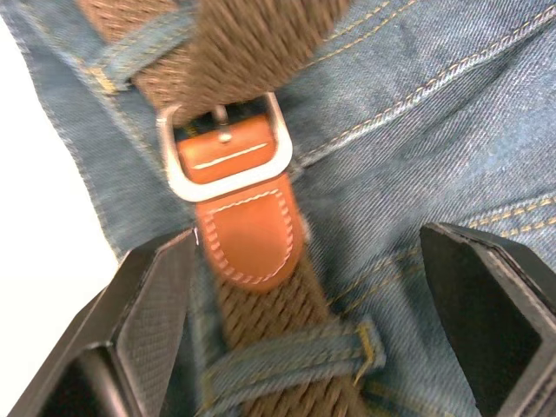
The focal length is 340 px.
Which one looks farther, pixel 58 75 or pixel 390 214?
pixel 58 75

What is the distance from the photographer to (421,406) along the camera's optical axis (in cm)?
8.5

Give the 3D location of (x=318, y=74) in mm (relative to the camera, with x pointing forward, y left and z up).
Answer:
(121, -14, 46)

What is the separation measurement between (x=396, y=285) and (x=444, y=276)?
16mm

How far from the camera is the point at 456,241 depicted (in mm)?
81

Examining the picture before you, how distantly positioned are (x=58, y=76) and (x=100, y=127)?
0.04 metres

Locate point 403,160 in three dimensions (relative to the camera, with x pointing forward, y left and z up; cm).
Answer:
(11.1, -4.0, 1.4)

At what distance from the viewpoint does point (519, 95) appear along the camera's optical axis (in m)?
0.10

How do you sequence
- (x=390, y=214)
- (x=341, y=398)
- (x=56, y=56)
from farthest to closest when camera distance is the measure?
(x=56, y=56)
(x=390, y=214)
(x=341, y=398)

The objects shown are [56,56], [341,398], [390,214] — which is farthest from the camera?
[56,56]

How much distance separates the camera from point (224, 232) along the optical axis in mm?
104

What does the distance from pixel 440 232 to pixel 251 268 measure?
5.3 cm

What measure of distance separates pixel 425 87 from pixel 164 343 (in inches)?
4.25

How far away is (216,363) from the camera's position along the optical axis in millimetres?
92

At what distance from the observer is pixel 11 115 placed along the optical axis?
0.485 ft

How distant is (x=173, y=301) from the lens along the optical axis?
80 millimetres

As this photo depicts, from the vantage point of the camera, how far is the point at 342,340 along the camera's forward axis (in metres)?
0.09

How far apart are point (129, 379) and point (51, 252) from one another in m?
0.09

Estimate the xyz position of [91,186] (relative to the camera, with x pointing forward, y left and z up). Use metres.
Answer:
(0.129, 0.072, 0.007)

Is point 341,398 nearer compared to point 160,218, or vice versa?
point 341,398

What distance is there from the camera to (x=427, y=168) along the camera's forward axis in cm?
10.7

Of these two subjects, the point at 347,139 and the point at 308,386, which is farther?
the point at 347,139

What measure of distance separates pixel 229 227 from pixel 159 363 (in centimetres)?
4.4
